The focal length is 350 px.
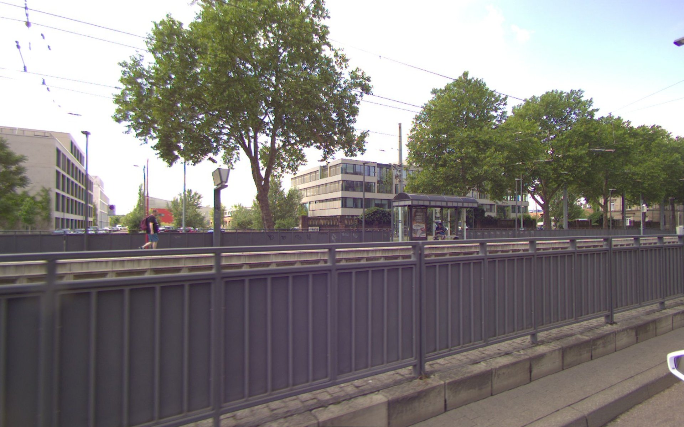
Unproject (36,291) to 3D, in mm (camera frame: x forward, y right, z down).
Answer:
(9013, -7908, 1860)

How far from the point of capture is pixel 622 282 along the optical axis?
4243mm

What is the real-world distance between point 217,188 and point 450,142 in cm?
2402

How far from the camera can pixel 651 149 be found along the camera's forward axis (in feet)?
159

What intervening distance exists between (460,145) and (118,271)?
29.4 m

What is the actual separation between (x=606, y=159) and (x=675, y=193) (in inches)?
1720

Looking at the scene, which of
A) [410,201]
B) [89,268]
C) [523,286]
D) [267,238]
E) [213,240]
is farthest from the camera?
[410,201]

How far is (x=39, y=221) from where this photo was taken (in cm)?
5116

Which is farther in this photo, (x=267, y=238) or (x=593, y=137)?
(x=593, y=137)

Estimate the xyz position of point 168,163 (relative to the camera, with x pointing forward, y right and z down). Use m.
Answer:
(25.15, -12.64, -3.61)

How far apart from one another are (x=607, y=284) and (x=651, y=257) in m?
1.26

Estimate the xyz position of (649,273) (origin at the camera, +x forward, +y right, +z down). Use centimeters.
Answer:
(473, 411, 74)

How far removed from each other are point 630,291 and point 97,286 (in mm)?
11690

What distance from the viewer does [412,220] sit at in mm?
22029

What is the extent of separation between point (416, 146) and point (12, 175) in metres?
35.3

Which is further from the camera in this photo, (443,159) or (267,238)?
(443,159)

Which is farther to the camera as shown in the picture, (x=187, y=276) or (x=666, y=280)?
(x=187, y=276)

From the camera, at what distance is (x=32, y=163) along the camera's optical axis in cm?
5095

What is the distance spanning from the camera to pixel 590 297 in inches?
150

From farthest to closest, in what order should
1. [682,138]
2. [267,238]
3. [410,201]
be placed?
[682,138] > [410,201] > [267,238]

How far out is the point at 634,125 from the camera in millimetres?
40907

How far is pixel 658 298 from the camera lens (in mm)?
4688

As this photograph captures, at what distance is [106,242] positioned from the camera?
1407 cm
